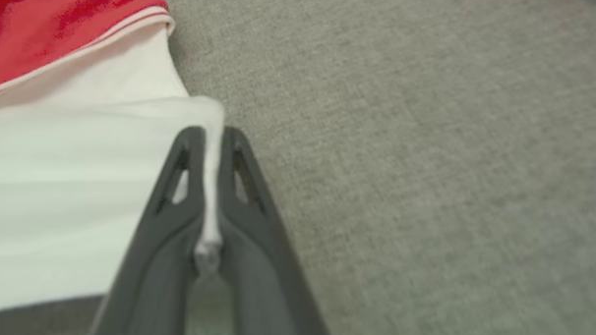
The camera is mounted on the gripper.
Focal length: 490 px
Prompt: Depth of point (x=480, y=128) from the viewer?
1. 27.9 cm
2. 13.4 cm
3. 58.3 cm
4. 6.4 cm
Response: 2

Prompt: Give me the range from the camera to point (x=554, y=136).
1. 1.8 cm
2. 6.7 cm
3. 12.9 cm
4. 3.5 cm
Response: 3

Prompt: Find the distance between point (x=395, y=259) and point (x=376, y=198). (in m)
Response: 0.016 m.

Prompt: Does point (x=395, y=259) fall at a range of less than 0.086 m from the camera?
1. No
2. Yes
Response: 1

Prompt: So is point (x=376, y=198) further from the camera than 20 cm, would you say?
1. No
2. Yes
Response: 1

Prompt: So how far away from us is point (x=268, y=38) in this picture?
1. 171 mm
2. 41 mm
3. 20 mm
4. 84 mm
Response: 1

